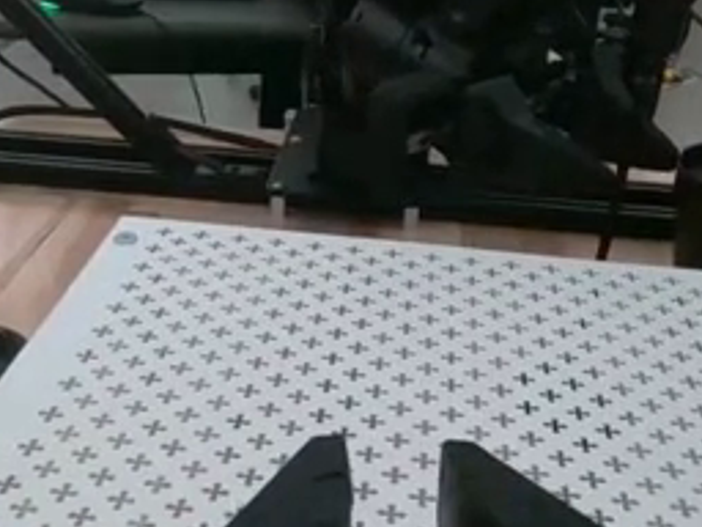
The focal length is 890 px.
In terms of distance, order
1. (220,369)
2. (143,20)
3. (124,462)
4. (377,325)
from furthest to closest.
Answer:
(143,20)
(377,325)
(220,369)
(124,462)

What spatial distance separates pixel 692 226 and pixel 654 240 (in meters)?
0.122

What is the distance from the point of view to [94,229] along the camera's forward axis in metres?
0.668

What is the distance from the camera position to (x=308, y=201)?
699mm

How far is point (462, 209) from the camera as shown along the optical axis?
0.711 metres

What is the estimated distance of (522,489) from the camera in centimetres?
8.8

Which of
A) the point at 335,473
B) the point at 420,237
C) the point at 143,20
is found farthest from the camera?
the point at 143,20

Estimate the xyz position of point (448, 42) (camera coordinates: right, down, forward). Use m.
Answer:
(0.049, -0.111, 0.463)

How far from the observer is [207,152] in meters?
0.748

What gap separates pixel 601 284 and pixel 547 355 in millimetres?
59

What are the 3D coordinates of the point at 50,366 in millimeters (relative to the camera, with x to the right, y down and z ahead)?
(-96, 33, 280)

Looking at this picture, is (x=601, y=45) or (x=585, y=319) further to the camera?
(x=601, y=45)

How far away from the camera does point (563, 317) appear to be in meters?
0.330

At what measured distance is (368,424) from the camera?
0.267 meters

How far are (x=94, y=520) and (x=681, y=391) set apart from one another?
0.189 m

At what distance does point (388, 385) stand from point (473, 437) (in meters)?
0.034

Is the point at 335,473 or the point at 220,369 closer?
the point at 335,473

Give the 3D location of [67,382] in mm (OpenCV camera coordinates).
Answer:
(-89, 38, 274)

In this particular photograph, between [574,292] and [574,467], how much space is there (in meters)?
0.105

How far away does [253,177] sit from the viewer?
2.338ft

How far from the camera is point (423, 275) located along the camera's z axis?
351 millimetres

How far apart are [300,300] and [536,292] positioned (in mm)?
91

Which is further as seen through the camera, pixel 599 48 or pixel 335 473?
pixel 599 48
